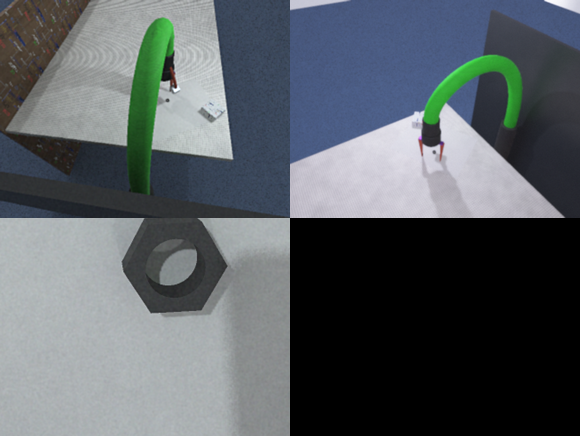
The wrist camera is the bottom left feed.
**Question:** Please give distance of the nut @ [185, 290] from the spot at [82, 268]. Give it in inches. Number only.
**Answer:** 0.8

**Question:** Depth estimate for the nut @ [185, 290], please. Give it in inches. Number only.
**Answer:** 3.7

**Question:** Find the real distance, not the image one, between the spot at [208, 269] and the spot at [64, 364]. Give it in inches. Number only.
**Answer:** 1.4

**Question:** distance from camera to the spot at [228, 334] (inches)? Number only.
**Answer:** 4.1

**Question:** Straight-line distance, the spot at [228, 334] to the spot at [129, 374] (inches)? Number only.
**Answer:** 0.9

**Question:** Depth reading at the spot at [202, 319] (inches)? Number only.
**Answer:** 4.0

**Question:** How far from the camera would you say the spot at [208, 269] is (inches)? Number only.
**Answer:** 3.5

